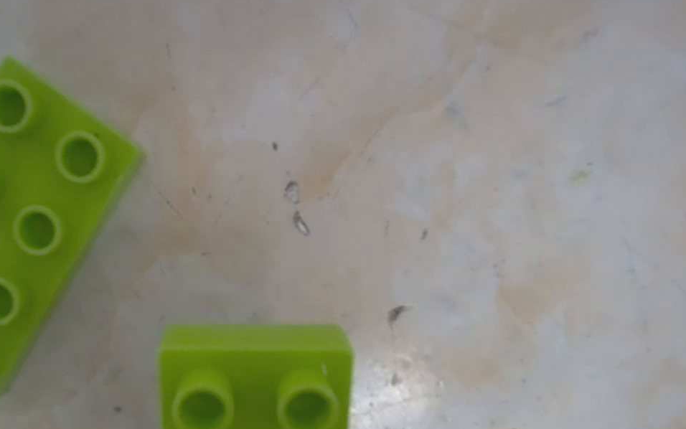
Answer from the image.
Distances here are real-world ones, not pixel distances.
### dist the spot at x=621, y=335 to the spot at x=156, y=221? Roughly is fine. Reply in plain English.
Close to 4 inches.

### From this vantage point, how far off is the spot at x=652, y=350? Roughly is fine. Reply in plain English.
The camera is 5 inches from the spot at x=652, y=350.

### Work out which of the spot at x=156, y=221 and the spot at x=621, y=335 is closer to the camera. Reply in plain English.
The spot at x=156, y=221.

